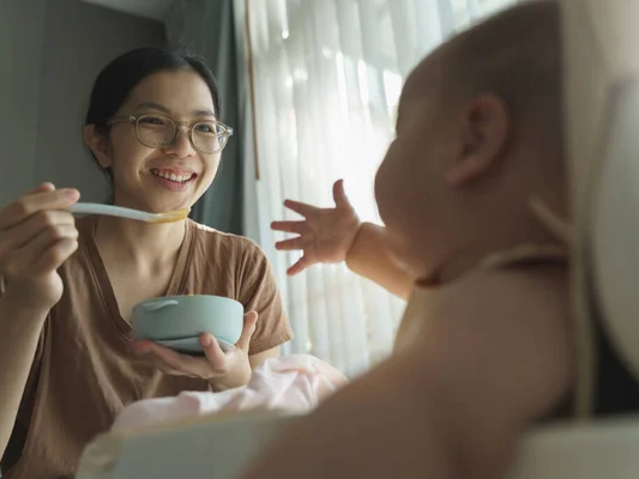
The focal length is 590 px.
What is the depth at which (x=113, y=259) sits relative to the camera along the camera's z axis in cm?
115

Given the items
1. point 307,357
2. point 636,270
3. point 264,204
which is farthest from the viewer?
point 264,204

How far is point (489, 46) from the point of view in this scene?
449mm

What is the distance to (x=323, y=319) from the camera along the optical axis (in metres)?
1.73

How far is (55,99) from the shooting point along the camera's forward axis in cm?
256

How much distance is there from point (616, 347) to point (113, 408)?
830 millimetres

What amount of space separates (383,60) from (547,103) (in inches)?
48.0

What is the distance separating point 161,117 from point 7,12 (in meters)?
1.75

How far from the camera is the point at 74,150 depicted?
101 inches

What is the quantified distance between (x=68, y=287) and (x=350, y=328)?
76 cm

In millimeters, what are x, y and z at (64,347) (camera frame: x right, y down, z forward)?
(-427, 181, 994)

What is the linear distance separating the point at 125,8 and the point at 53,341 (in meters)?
2.32

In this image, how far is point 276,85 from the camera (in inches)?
84.0

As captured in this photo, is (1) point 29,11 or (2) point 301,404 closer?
(2) point 301,404

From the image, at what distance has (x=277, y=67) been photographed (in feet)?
7.08

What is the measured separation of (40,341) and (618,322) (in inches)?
36.1

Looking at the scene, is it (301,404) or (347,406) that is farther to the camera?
(301,404)

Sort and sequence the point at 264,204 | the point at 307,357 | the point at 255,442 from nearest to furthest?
the point at 255,442 < the point at 307,357 < the point at 264,204

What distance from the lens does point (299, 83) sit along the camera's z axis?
200 cm

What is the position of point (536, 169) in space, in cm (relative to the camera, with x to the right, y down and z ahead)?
(14, -5, 39)

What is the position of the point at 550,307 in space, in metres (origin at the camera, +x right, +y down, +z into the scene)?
(0.13, 0.04, 0.33)

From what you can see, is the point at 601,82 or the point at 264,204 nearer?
the point at 601,82

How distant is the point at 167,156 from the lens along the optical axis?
3.84 ft
